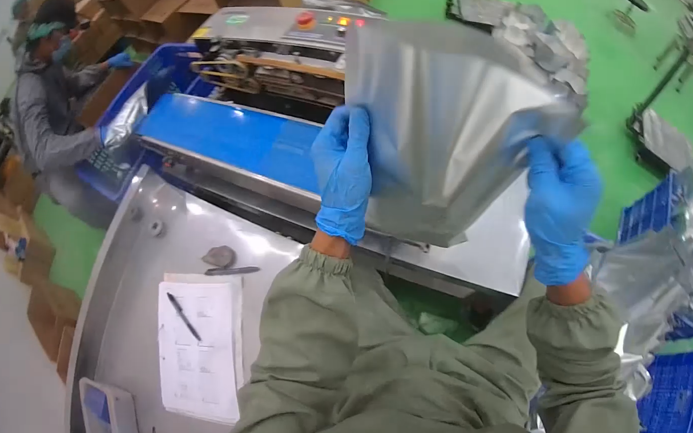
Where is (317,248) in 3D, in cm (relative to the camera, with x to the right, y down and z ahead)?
(-3.1, 3.4, 32.7)

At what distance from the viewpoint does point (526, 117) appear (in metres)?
0.206

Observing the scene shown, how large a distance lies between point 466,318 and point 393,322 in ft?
1.505

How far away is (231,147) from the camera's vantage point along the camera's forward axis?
611mm

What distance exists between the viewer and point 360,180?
0.300 metres

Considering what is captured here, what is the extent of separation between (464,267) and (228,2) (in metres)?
1.331

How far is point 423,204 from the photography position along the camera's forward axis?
313 mm

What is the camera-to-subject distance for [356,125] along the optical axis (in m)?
0.289

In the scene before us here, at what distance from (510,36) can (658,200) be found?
856mm

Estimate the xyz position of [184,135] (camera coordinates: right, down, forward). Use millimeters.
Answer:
(-392, -188, 648)

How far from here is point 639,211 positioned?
842mm

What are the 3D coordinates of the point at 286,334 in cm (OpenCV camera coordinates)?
(-7.1, 13.3, 33.2)

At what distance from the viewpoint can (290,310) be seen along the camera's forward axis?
336 mm

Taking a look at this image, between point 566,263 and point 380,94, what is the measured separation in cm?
22.3

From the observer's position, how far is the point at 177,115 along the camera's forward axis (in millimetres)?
670

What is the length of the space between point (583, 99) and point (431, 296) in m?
0.861

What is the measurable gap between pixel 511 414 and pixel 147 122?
106.7 cm

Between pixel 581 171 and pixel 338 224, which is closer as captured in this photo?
pixel 581 171

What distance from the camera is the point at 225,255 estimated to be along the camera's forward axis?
2.107 feet
